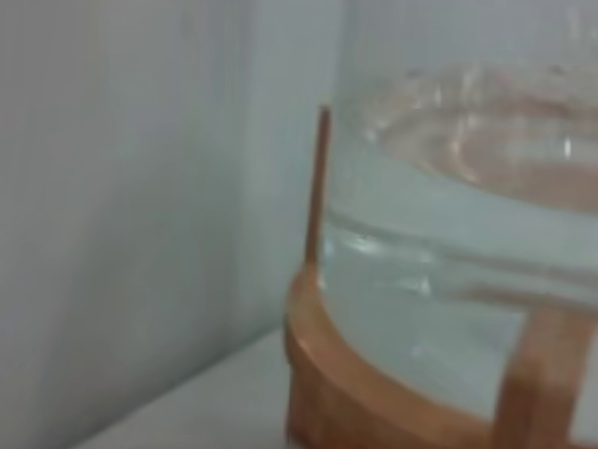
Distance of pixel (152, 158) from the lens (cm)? 36 cm
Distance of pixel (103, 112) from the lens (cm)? 33 cm
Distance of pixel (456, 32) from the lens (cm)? 27 cm
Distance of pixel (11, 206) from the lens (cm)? 31 cm
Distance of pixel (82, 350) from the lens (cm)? 36 cm
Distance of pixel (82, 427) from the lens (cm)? 38 cm
